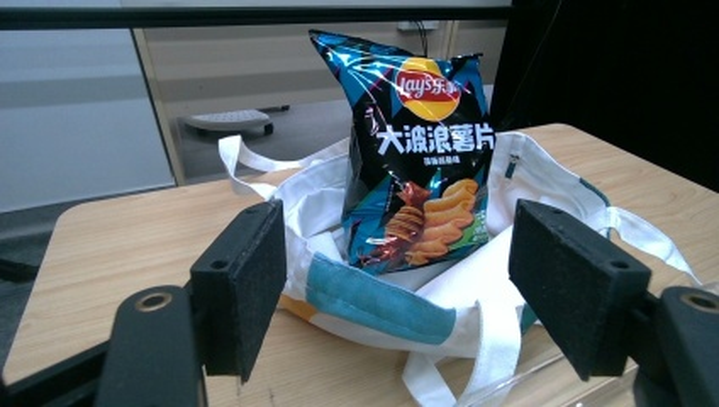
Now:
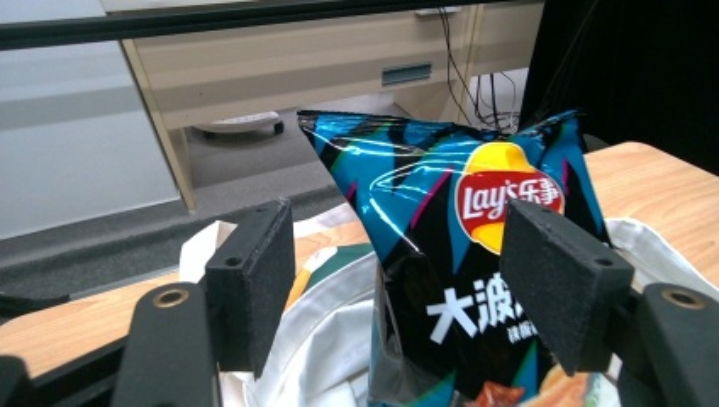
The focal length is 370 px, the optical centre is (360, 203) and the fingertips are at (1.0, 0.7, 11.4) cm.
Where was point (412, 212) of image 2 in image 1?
[370, 84]
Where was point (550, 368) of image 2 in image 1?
[449, 184]
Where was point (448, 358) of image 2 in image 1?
[387, 163]
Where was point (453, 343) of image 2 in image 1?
[390, 155]
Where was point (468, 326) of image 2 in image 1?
[399, 148]
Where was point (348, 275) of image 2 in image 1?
[332, 165]
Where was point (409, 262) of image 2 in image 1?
[368, 106]
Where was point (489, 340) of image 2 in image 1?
[411, 158]
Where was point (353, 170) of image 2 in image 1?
[338, 59]
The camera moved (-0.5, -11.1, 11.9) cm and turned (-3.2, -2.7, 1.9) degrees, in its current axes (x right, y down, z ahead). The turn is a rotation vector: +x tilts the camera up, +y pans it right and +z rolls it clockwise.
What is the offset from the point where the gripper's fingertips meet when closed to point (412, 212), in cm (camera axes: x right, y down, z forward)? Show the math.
In image 1: (370, 84)
Lens distortion: small
With the camera's turn undone = (370, 84) rotated by (3.2, 2.7, -1.9) degrees = (383, 60)
Shift in y = 60 - 212 = -152 px
Pixels from centre = 60 - 203 = -143 px
Depth = (focal length * move down - pixels from centre * move ahead) / shift = (370 * (-11.1) - (-143) * 11.9) / (-152) = (-4107 - (-1701.7)) / (-152) = -2405.3 / (-152) = 15.8 cm
Right of the camera = (x - centre x) * depth / focal length = (412 - 360) * 15.8 / 370 = 2.2 cm
Down from the camera = (y - centre y) * depth / focal length = (212 - 203) * 15.8 / 370 = 0.4 cm
From the fingertips = (right, down, depth) - fingertips = (2.2, 0.4, 15.8) - (1.0, 0.7, 11.4) = (1.2, -0.3, 4.4) cm
Between the fingers? no
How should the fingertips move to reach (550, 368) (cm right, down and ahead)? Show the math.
In image 1: (449, 184)
Lens distortion: small
With the camera's turn undone = (449, 184) rotated by (3.2, 2.7, -1.9) degrees = (467, 160)
Shift in y = 160 - 368 = -208 px
Pixels from centre = 160 - 203 = -43 px
Depth = (focal length * move down - pixels from centre * move ahead) / shift = (370 * (-11.1) - (-43) * 11.9) / (-208) = (-4107 - (-511.7)) / (-208) = -3595.3 / (-208) = 17.3 cm
Right of the camera = (x - centre x) * depth / focal length = (550 - 360) * 17.3 / 370 = 8.9 cm
Down from the camera = (y - centre y) * depth / focal length = (368 - 203) * 17.3 / 370 = 7.7 cm
From the fingertips = (right, down, depth) - fingertips = (8.9, 7.7, 17.3) - (1.0, 0.7, 11.4) = (7.9, 7.0, 5.9) cm
Between the fingers? no
